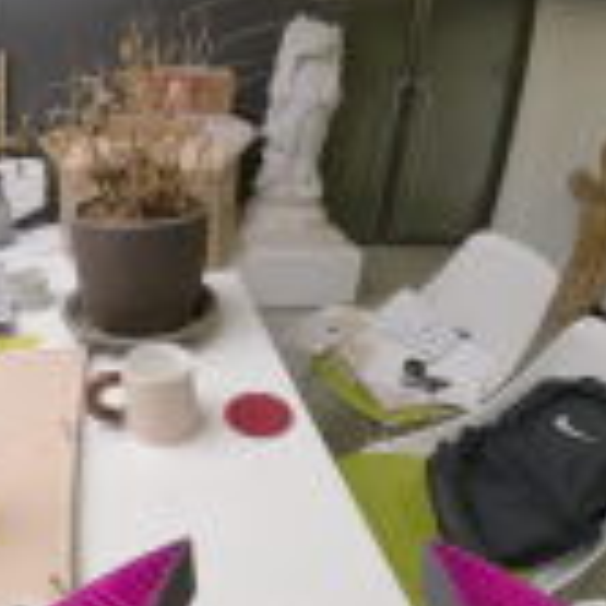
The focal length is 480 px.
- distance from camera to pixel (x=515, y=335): 1.2 m
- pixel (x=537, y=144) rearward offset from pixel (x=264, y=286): 1.1 m
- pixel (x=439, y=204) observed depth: 3.8 m
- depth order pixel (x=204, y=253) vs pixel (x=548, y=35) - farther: pixel (x=548, y=35)
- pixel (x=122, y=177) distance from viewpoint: 0.7 m
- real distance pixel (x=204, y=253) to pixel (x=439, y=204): 3.3 m
